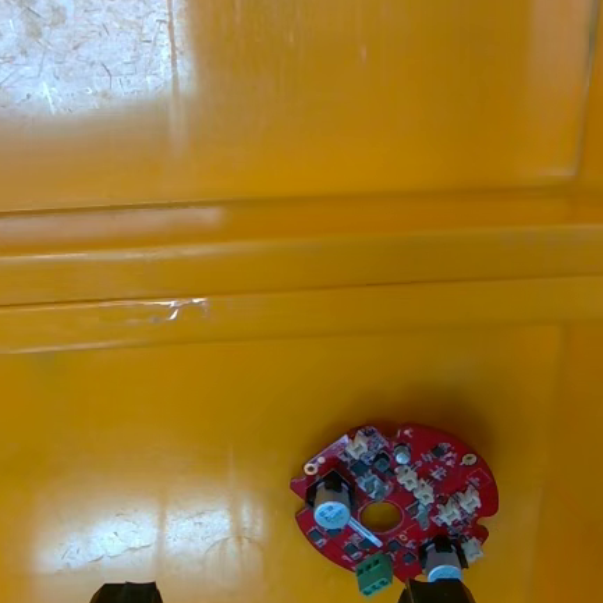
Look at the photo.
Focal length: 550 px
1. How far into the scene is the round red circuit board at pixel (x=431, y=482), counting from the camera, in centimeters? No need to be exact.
24 cm.
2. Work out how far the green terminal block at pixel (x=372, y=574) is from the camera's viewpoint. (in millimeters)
256 mm.
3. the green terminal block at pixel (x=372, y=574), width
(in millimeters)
19 mm.
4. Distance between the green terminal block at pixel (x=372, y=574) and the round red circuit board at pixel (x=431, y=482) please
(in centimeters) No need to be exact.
5 cm.
